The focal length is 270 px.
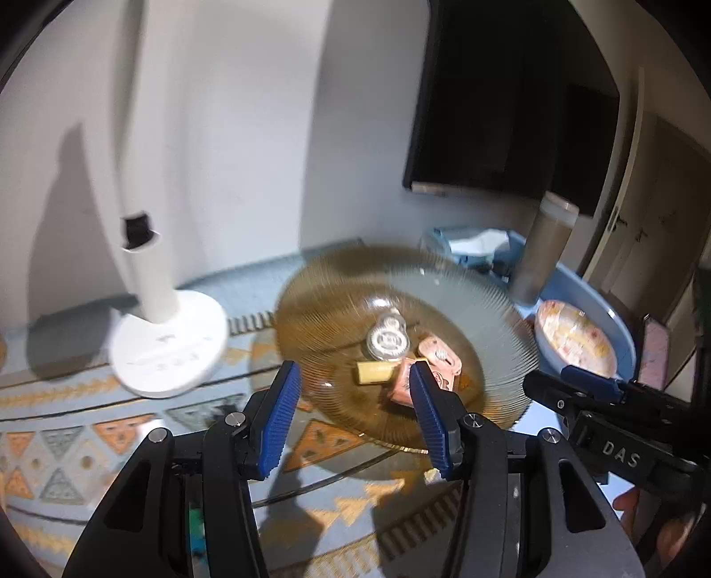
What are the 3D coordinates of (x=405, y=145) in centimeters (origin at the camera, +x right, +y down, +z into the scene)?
(8.1, -23.2, 36.6)

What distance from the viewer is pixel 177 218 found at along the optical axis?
0.283 m

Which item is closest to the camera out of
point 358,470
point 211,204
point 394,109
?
point 358,470

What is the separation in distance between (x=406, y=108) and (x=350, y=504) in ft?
1.557

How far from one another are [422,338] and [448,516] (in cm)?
21.6

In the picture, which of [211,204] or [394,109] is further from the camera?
[394,109]

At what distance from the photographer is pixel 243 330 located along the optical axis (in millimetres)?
305

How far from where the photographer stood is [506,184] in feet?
1.190

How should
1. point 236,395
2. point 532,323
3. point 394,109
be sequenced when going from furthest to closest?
point 532,323
point 394,109
point 236,395

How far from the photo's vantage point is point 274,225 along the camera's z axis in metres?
0.360

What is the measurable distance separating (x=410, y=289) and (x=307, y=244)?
0.548ft

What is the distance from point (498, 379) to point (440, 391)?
0.709 feet

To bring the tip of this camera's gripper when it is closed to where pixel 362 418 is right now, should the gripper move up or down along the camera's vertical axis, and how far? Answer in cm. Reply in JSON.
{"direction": "down", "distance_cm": 7.8}

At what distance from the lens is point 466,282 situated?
0.342m

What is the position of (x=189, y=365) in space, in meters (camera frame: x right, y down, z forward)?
(-0.163, 0.069, 0.235)

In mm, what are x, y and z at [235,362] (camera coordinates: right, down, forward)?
(-125, 69, 269)

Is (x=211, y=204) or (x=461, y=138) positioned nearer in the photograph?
(x=461, y=138)

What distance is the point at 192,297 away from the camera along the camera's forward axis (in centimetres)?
30.8

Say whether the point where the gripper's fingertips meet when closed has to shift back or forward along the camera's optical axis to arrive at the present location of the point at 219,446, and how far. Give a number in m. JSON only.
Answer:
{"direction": "back", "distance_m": 0.068}

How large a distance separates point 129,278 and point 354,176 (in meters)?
0.357

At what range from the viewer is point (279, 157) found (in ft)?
0.994

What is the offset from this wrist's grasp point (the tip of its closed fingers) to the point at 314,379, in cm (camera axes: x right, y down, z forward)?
(-3.6, 4.5, 12.3)

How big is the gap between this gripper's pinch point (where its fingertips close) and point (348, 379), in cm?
15.0

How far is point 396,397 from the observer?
0.238 metres

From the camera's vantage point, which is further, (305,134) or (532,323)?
(532,323)

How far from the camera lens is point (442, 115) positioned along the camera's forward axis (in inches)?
9.77

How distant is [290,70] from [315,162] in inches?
5.23
